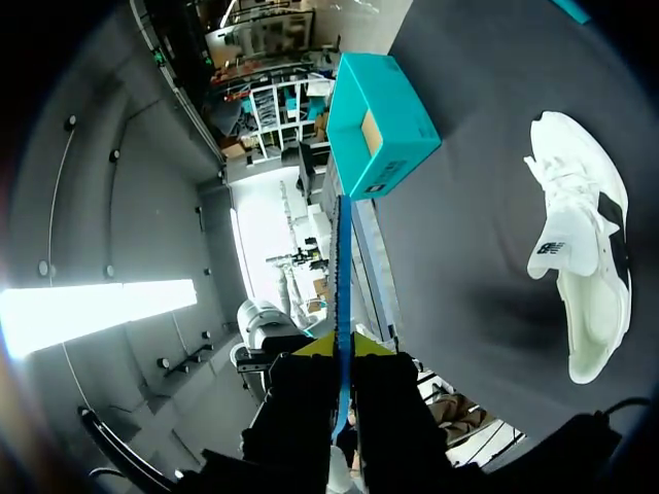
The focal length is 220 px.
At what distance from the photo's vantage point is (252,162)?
446.5cm

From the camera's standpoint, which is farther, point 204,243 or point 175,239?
point 204,243

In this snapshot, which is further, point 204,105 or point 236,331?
point 236,331

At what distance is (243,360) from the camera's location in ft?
0.69

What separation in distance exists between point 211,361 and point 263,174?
402.4cm

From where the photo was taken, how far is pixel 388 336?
1.26m

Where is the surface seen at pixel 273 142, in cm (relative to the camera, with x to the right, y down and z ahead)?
(-161.7, -248.3, 420.6)

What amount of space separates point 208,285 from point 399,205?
4693 mm

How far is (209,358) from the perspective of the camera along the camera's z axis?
260.0 cm

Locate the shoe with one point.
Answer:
(583, 238)

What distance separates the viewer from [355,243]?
133.1cm

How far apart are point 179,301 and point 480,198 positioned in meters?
2.50

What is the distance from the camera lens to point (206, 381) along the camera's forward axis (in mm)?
2189

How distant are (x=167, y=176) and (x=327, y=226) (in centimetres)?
351.3

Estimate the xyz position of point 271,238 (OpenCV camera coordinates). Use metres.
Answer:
(-1.624, -0.331, 4.540)

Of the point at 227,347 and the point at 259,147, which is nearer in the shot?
the point at 227,347

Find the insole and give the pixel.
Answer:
[341,310]

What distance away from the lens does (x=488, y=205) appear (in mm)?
311

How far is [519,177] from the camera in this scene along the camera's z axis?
9.02 inches
